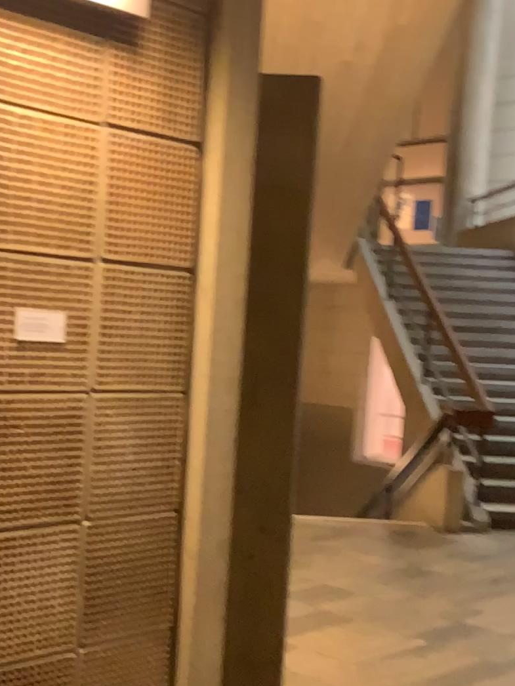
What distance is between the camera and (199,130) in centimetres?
216

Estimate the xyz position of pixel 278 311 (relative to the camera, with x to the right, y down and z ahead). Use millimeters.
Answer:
(66, -100, 3418)

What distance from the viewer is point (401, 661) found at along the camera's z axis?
466 centimetres

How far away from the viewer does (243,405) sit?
3257 millimetres

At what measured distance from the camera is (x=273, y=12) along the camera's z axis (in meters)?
4.93

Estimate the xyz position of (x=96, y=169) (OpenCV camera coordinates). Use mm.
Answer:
(-303, -325, 1968)

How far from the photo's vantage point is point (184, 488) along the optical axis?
2172 mm

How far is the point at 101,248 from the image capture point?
1985 mm

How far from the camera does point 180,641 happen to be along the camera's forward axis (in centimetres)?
218

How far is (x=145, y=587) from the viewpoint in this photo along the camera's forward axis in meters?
2.12

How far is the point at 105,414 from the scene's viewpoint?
202 centimetres

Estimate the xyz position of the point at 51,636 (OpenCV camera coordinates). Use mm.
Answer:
(-392, 561, 1947)
